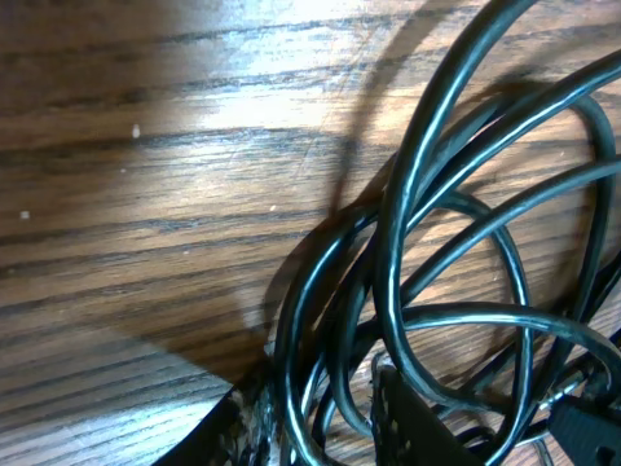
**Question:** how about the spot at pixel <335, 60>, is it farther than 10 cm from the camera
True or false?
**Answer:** False

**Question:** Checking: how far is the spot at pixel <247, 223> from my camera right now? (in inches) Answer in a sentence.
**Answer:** The camera is separated from the spot at pixel <247, 223> by 3.0 in.

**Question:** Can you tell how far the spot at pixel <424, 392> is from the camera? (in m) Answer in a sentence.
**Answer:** The spot at pixel <424, 392> has a depth from the camera of 0.102 m.

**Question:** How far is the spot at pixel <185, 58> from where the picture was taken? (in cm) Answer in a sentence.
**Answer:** From where the picture was taken, the spot at pixel <185, 58> is about 6.1 cm away.

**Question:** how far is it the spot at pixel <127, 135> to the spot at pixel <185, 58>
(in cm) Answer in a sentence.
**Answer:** Measured in 3D, the distance from the spot at pixel <127, 135> to the spot at pixel <185, 58> is 1.4 cm.

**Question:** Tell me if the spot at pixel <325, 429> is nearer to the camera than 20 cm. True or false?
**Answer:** True

